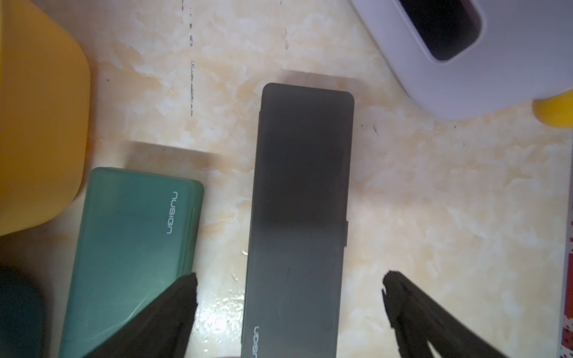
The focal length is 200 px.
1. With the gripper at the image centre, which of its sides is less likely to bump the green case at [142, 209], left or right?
right
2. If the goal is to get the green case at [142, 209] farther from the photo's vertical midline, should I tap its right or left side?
right
